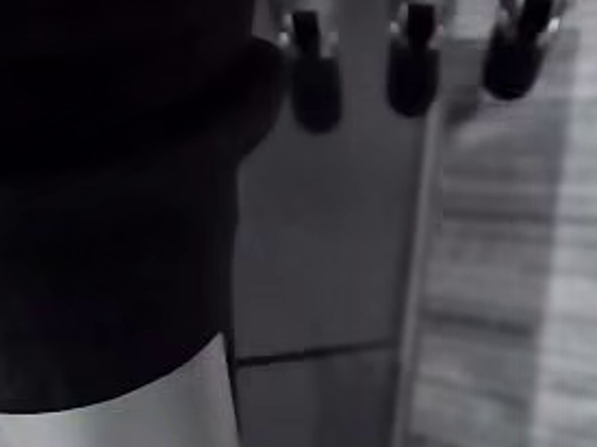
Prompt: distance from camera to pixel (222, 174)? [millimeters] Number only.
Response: 65

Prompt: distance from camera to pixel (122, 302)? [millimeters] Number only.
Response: 65

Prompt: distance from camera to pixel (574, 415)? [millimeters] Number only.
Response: 569

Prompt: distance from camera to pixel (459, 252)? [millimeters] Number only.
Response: 649

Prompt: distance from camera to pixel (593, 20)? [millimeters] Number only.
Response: 558

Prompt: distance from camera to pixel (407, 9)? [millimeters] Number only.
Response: 119

